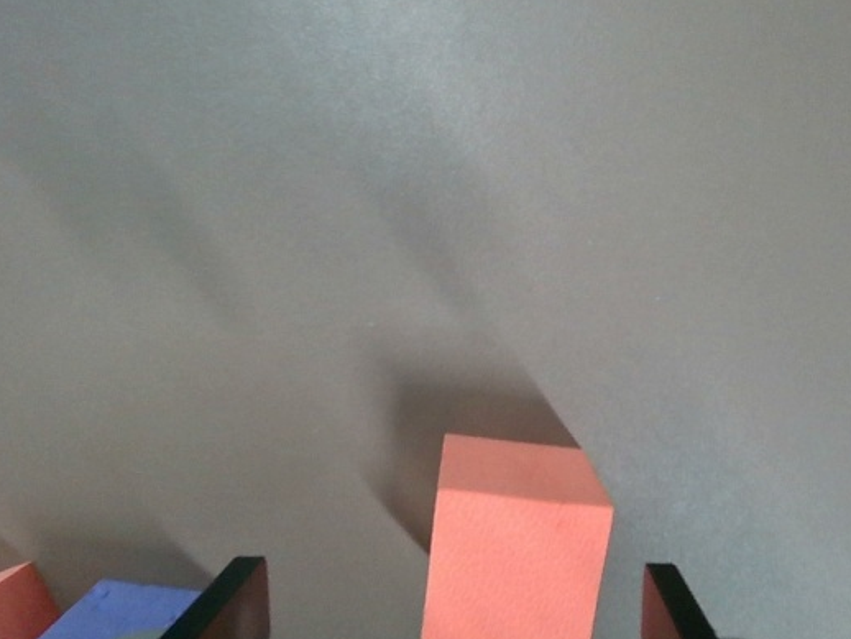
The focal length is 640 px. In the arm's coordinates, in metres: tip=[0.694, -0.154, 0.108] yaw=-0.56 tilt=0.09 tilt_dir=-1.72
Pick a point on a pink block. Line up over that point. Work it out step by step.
Pink block: at (521, 519)
Where the gripper would land: (460, 517)
Gap right in the picture ≈ 0.021 m
Gap up in the picture ≈ -0.001 m
Picture right, in the arm's axes = (cos(yaw), sin(yaw)) = (cos(-0.56), sin(-0.56)) = (0.847, -0.531)
Picture up, in the arm's axes = (-sin(yaw), cos(yaw)) = (0.531, 0.847)
Move = gap right × picture right + gap up × picture up = 0.021 × (0.847, -0.531) + (-0.001) × (0.531, 0.847) = (0.017, -0.012) m
New position = tip + move = (0.694, -0.154) + (0.017, -0.012) = (0.711, -0.166) m
Length of the move = √(0.017² + (-0.012)²) = 0.021 m
Lined up to begin with (within 0.02 m)? 0.021 ≥ 0.02, so no
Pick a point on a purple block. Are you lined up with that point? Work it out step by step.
Purple block: at (120, 611)
Where the gripper would land: (460, 517)
Gap right in the picture ≈ -0.144 m
Gap up in the picture ≈ -0.057 m
Picture right, in the arm's axes = (cos(yaw), sin(yaw)) = (cos(-0.56), sin(-0.56)) = (0.847, -0.531)
Picture up, in the arm's axes = (-sin(yaw), cos(yaw)) = (0.531, 0.847)
Move = gap right × picture right + gap up × picture up = -0.144 × (0.847, -0.531) + (-0.057) × (0.531, 0.847) = (-0.152, 0.028) m
New position = tip + move = (0.694, -0.154) + (-0.152, 0.028) = (0.542, -0.126) m
Length of the move = √((-0.152)² + 0.028²) = 0.155 m
Lined up (within 0.02 m)? 0.155 ≥ 0.02, so no
